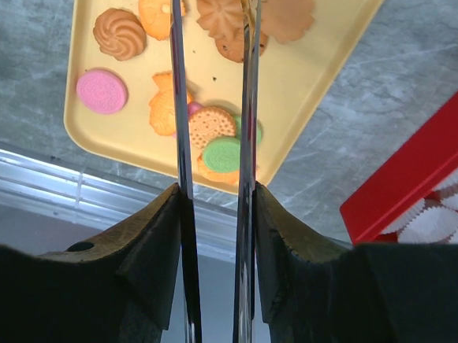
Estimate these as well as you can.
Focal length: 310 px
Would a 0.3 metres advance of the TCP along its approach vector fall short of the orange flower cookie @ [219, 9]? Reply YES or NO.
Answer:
NO.
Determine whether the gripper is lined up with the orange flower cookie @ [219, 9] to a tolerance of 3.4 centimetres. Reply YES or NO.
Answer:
YES.
